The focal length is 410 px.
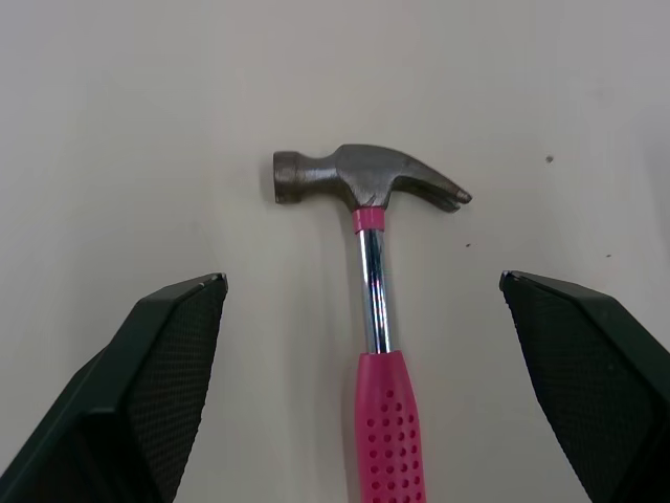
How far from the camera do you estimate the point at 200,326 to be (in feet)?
0.280

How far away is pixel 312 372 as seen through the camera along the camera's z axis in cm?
15.8

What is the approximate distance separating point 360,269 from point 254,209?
51 mm

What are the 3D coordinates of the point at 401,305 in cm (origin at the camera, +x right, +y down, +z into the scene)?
(2.7, 2.0, 16.4)

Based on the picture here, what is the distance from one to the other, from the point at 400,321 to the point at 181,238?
95mm

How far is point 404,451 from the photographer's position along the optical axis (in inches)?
5.50

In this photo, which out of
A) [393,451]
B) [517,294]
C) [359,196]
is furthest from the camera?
[359,196]

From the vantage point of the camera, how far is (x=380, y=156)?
164mm

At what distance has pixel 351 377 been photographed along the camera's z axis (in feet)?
0.516

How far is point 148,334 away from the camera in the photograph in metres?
0.065

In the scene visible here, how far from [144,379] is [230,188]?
0.405 feet

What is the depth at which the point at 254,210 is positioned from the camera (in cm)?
17.2

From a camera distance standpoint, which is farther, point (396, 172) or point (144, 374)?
point (396, 172)

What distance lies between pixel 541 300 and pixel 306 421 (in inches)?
4.07

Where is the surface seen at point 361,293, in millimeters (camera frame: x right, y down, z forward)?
(11, 16, 164)

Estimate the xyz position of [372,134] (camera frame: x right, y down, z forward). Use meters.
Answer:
(0.017, -0.053, 0.182)

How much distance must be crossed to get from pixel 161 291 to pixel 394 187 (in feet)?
0.350

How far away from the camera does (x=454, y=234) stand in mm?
171

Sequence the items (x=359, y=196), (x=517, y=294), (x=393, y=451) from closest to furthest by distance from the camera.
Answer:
(x=517, y=294)
(x=393, y=451)
(x=359, y=196)

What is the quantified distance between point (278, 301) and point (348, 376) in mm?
40

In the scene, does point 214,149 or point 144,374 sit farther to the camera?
point 214,149

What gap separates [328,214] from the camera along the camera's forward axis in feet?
0.567

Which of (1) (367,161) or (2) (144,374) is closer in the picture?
(2) (144,374)
